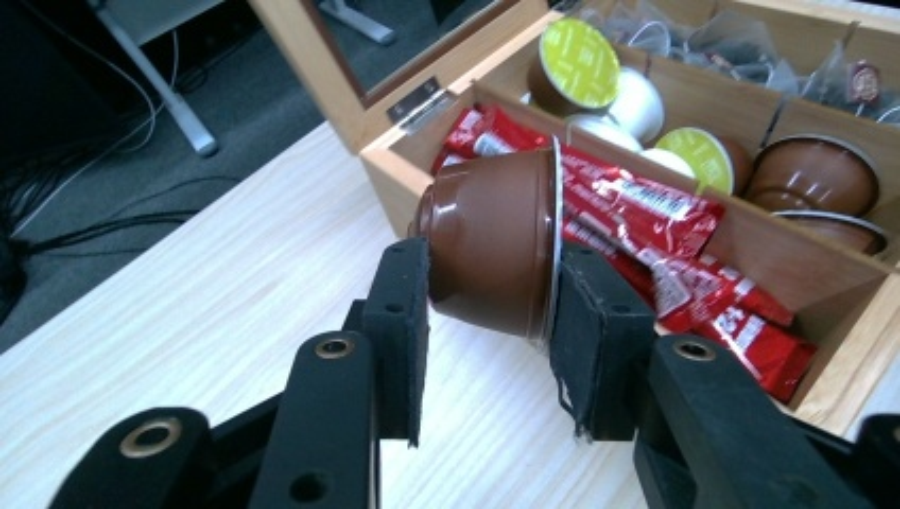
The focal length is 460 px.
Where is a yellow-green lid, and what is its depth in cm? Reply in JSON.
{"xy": [688, 143], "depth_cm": 23.6}
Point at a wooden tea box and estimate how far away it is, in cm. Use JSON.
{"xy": [833, 283], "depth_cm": 17.6}
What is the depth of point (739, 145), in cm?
24.3
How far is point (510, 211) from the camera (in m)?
0.102
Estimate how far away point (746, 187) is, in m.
0.237
